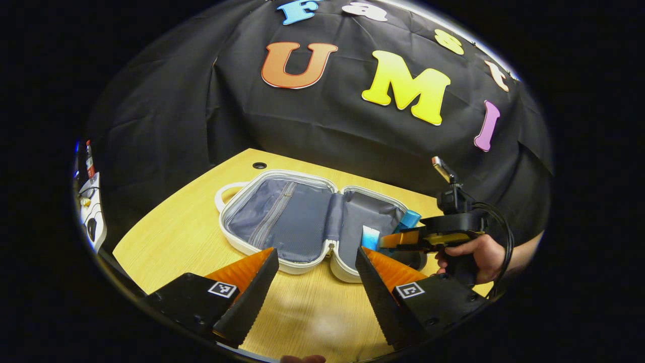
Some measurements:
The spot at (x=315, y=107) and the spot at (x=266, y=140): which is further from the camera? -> spot at (x=266, y=140)
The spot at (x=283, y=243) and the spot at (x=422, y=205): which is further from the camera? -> spot at (x=422, y=205)
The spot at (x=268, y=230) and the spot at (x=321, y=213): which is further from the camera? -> spot at (x=321, y=213)
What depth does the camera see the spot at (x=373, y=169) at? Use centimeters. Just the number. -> 66.2
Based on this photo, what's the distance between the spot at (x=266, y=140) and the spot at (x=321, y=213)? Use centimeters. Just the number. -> 49.0
